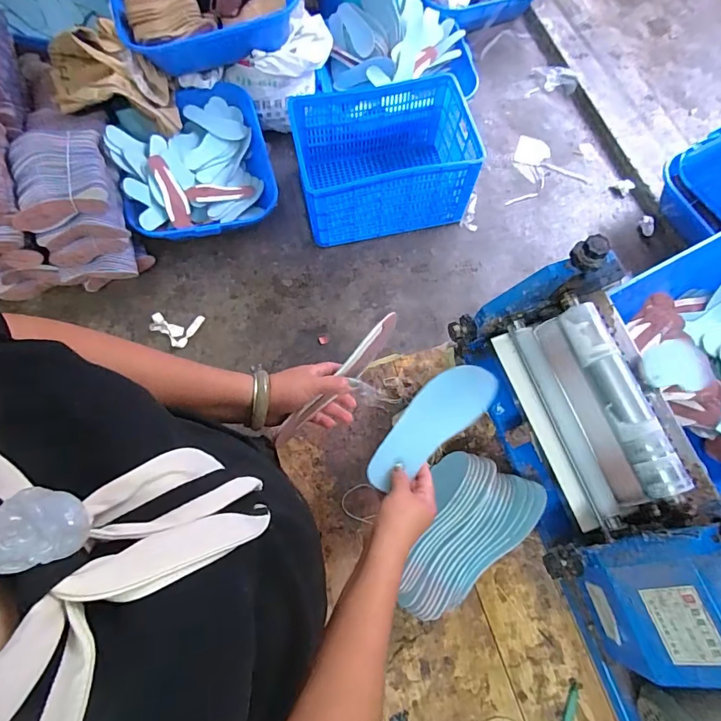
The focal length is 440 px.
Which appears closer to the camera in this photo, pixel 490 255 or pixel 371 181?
pixel 371 181

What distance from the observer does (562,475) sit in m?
0.632

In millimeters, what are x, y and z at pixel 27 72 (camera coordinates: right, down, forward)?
(-1181, -1020, 1552)

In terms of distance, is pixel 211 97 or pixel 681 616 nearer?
pixel 681 616

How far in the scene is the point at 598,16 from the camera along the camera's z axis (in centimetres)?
206.4

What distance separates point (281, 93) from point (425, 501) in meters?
1.613

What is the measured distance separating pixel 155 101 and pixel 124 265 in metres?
0.561

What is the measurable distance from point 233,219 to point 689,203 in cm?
159.6

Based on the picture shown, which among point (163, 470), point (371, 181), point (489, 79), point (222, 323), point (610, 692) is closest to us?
point (163, 470)

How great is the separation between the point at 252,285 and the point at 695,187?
1.569 m

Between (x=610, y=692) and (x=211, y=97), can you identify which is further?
(x=211, y=97)

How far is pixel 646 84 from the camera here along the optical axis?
1.917 m

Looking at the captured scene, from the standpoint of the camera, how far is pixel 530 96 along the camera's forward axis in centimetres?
188.9

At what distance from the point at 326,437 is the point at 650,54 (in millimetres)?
2417

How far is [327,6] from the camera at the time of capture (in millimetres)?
1816

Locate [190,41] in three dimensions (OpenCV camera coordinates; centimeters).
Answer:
(-55.9, -105.0, 143.9)

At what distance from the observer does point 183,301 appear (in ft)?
5.015

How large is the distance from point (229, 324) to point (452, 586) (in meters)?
1.186

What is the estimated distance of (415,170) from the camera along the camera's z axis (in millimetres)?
1396

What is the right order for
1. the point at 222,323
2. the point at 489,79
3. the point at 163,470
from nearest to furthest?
the point at 163,470, the point at 222,323, the point at 489,79

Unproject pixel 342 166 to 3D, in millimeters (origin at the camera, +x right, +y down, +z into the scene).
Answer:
(-72, -778, 1756)

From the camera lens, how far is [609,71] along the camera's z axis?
1.915m

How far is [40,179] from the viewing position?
4.126 feet
